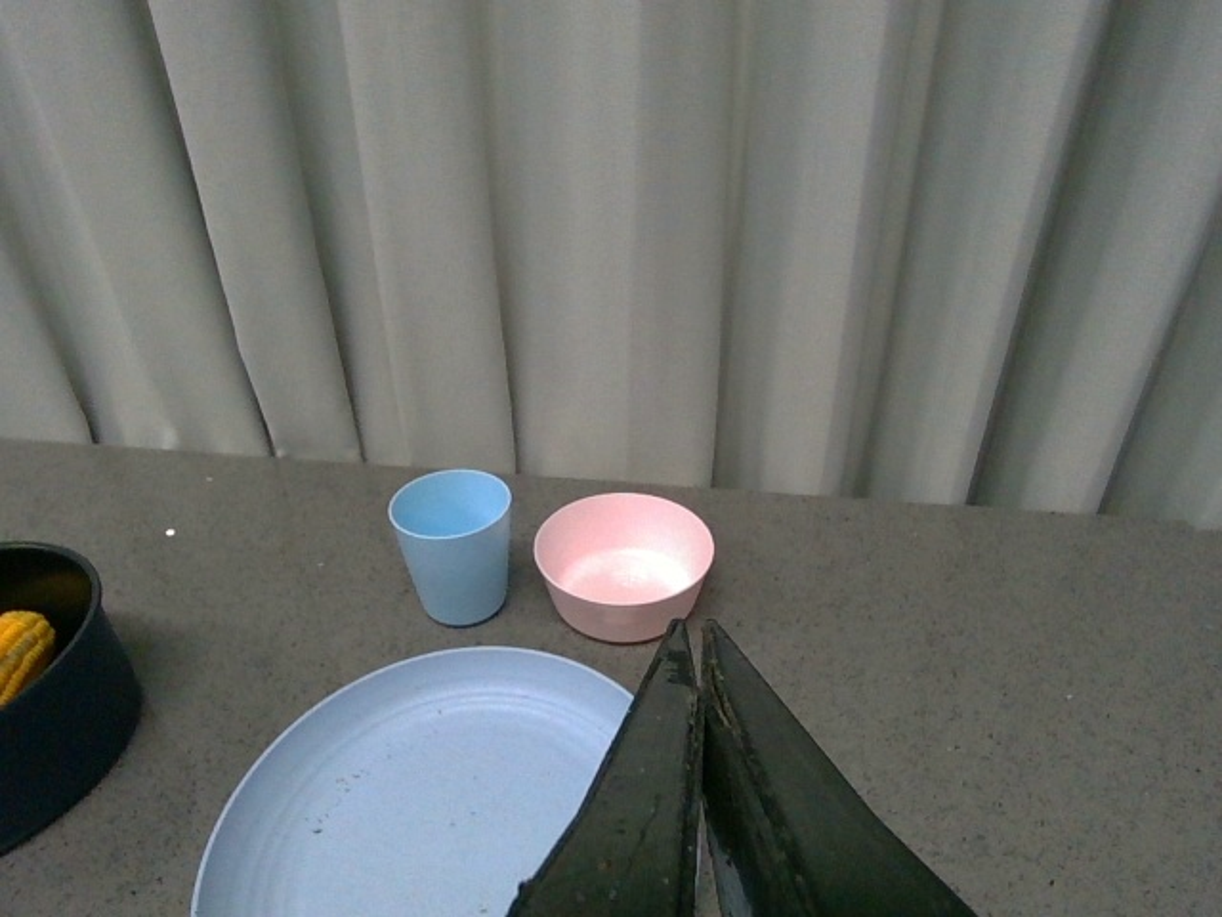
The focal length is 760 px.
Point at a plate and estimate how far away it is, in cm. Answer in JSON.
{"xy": [426, 788], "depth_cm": 39.7}
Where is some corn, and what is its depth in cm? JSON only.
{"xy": [27, 639], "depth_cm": 45.0}
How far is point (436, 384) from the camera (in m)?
0.631
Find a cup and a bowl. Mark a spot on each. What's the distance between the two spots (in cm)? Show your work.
Cup: at (447, 514), depth ≈ 52.1 cm
Bowl: at (625, 558), depth ≈ 55.9 cm
Offset in the image plane ≈ 12.7 cm
Depth offset = 55.9 - 52.1 = 3.8 cm
Distance = sqrt(offset in the image plane^2 + depth offset^2) = sqrt(12.7^2 + 3.8^2) = 13.3 cm
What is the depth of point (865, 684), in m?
0.463
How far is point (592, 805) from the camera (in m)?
0.068
